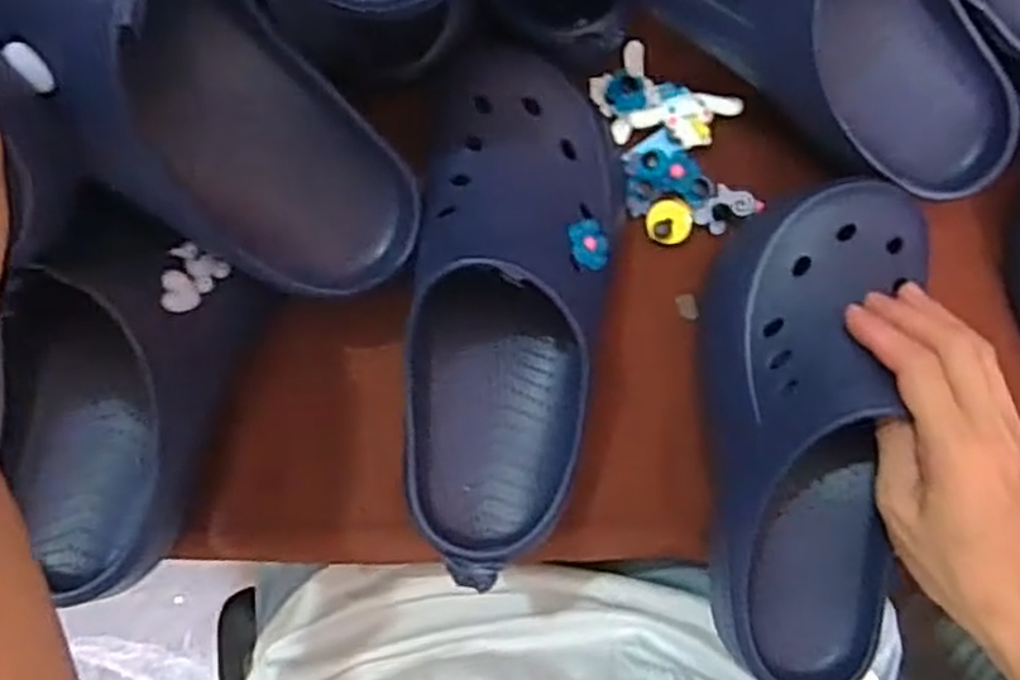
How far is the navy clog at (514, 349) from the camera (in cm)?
40.6
